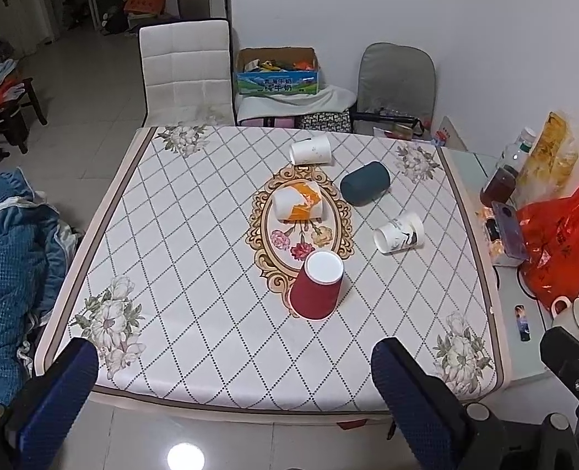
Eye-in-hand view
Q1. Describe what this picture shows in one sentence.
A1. A table with a white floral covering holds several cups, some lying on their sides, with chairs behind it and dark gripper parts at the bottom of the view.

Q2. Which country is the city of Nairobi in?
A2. Kenya

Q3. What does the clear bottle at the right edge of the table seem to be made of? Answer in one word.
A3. Plastic

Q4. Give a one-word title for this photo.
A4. Tabletop

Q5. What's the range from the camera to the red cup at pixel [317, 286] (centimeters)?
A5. It's 50 centimeters away.

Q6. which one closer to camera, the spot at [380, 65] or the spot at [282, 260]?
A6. The spot at [282, 260] is nearer the lens.

